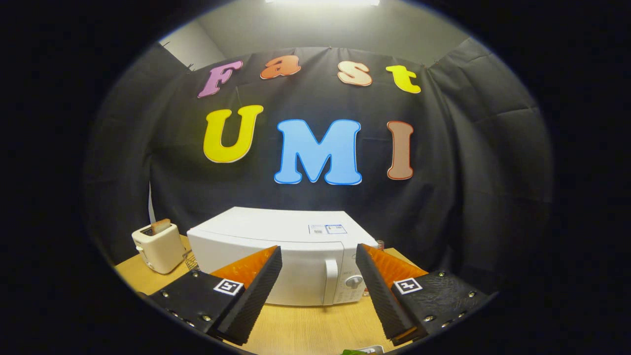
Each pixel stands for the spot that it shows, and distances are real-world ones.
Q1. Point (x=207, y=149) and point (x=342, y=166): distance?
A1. The 3D distance between point (x=207, y=149) and point (x=342, y=166) comes to 61.8 centimetres.

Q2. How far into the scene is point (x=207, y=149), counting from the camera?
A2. The distance from the camera to point (x=207, y=149) comes out to 59.9 centimetres.

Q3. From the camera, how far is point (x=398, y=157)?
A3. In camera coordinates, point (x=398, y=157) has a depth of 63.7 centimetres.

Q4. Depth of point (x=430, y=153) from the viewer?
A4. The range from the camera to point (x=430, y=153) is 64.3 centimetres.

